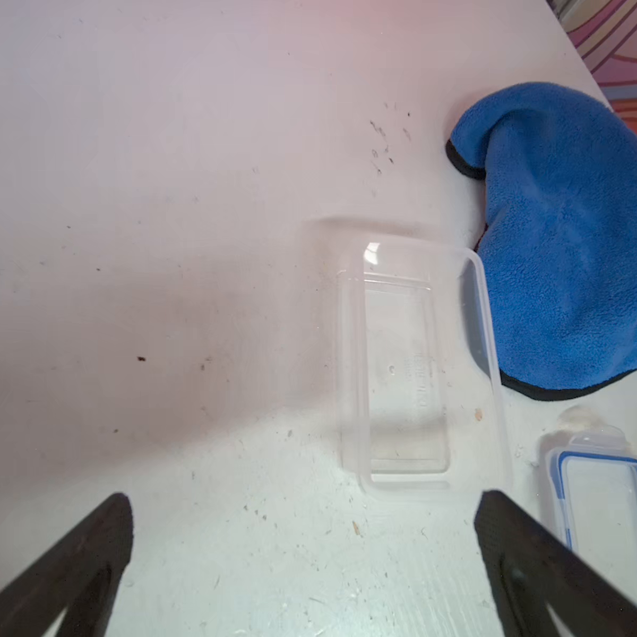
<question>Suppose the image is cut in two down the middle and only the right piece is saved. Is the blue-rimmed lid at 608,530 in the saved piece?</question>
<answer>yes</answer>
<question>If you stood beside the camera facing the same way as the lens, which side is the blue cloth at 576,248 on, right or left?</question>
<answer>right</answer>
